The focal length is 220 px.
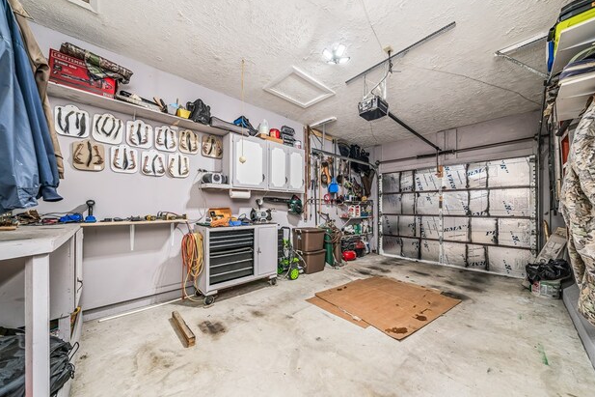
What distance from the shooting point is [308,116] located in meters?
4.44

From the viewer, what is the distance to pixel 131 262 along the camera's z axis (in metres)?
2.77

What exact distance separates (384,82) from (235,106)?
2.39 meters

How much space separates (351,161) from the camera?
5965 mm

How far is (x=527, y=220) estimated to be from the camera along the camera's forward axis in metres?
4.15

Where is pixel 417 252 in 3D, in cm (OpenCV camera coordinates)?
(307, 139, 551)

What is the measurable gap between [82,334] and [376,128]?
18.8ft

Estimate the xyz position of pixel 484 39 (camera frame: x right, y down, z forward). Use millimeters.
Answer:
(2009, -1706, 2329)

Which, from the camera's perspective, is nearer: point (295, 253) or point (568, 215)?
point (568, 215)

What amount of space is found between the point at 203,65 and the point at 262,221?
93.8 inches

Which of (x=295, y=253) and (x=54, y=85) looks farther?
(x=295, y=253)

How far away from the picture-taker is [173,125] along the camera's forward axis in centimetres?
308

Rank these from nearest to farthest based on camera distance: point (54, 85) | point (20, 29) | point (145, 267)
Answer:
point (20, 29) < point (54, 85) < point (145, 267)

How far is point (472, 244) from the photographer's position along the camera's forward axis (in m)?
4.74

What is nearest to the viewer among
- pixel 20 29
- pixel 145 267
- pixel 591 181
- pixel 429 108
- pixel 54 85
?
pixel 20 29

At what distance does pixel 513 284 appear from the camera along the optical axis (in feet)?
12.1

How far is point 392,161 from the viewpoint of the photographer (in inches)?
235

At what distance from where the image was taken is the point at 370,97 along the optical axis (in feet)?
8.93

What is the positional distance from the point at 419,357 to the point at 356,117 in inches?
156

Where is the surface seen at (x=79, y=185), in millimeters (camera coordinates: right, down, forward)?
(-2436, -137, 2475)

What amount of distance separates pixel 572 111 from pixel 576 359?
2.17 meters

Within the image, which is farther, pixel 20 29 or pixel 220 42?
pixel 220 42

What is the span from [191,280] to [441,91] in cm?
479
